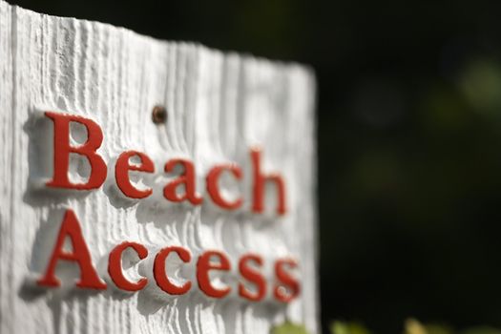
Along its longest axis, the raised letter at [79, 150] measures 4.5 centimetres.
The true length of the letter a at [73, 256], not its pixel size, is 4.5 centimetres.
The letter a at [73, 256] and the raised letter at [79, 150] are 6.4 centimetres apart.
